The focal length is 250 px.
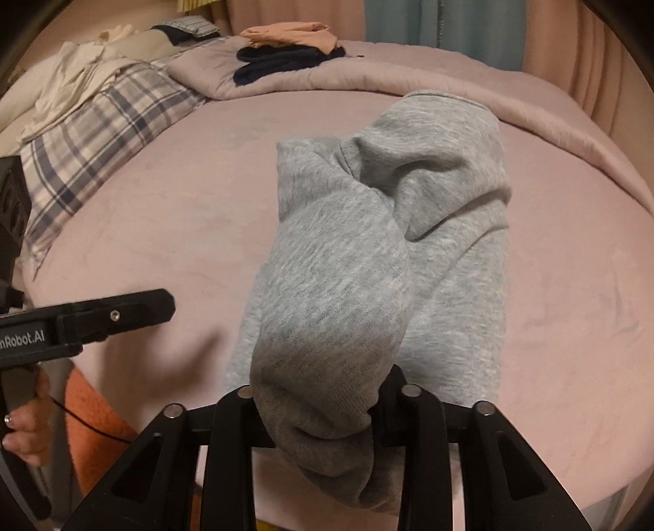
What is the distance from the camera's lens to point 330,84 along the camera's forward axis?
1.698ft

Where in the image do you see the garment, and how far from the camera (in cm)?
(348,266), 9.4 cm

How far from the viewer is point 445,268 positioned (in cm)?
13.8

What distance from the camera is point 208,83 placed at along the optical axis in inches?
22.21

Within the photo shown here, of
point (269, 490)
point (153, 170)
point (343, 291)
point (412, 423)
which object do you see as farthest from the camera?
point (153, 170)

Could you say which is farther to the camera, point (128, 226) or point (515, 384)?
point (128, 226)

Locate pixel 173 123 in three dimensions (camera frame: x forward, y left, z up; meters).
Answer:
(0.571, 0.481, 0.499)

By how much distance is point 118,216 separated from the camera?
0.325m

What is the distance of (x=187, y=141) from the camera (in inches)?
17.88

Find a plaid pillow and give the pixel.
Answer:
[94, 135]

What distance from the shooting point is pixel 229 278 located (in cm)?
22.1

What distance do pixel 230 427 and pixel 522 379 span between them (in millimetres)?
199

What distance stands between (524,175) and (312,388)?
1.435 ft

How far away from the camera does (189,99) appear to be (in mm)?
580

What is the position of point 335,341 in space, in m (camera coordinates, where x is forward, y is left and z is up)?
(0.079, -0.003, -0.019)

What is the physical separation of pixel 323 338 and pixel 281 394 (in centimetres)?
2.4

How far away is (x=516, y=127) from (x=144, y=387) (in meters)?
0.814

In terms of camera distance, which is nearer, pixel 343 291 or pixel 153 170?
pixel 343 291

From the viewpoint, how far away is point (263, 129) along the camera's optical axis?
0.416m
